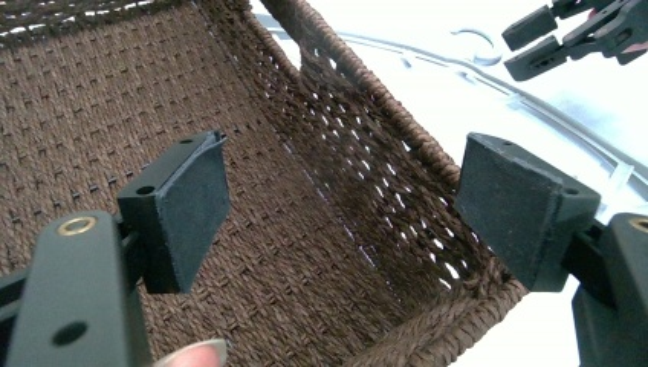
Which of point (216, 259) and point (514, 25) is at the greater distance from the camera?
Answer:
Point (514, 25).
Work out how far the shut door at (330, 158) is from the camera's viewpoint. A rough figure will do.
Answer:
Not found.
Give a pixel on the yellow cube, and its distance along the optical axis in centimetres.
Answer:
Yellow cube not visible.
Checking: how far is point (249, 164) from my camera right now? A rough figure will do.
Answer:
25 centimeters.
